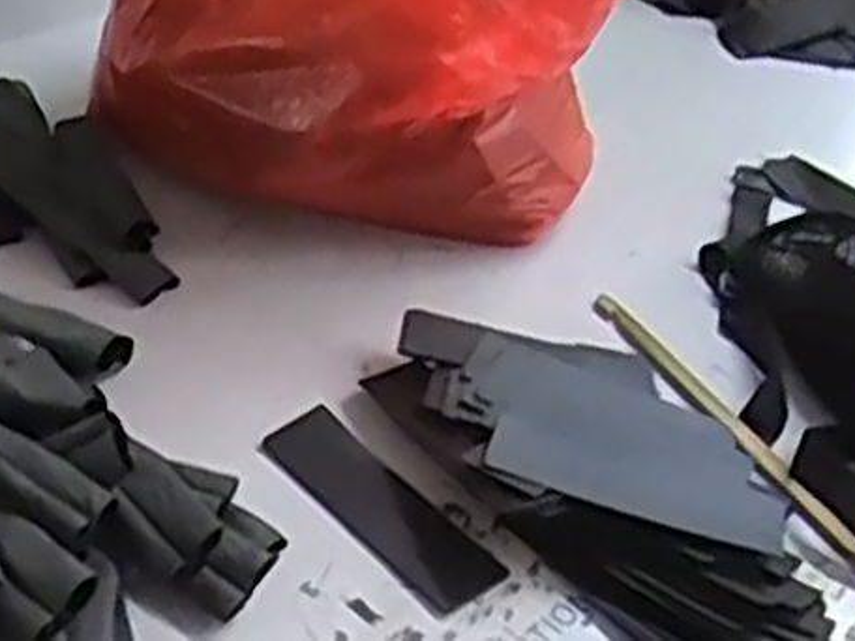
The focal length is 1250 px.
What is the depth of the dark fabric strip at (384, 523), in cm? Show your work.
Edge pixels: (283, 425), (476, 596)
Physical span ≈ 13.8 cm
Span in the image = sqrt((476 - 283)^2 + (596 - 425)^2) = 258 px
Depth = focal length * physical span / span in the image = 1250 * 13.8 / 258 = 66.9 cm
